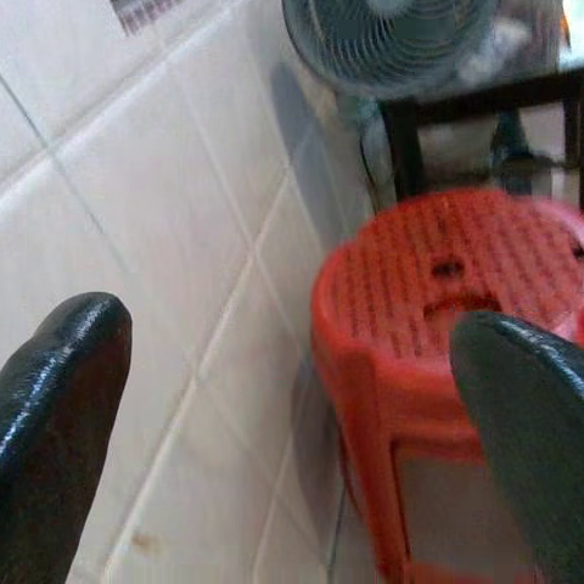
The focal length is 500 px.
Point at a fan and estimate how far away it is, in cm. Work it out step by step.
Location: (380, 49)
Opposite edges: (296, 49), (473, 49)
Size in the image = 473 - 296 = 177 px
Physical size ~ 20.4 cm
Distance from the camera = focal length * physical size / size in the image = 500 * 20.4 / 177 = 57.6 cm
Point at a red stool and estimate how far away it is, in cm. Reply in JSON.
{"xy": [445, 254], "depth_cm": 51.0}
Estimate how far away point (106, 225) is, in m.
0.375
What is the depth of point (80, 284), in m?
0.348
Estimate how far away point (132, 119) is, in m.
0.411
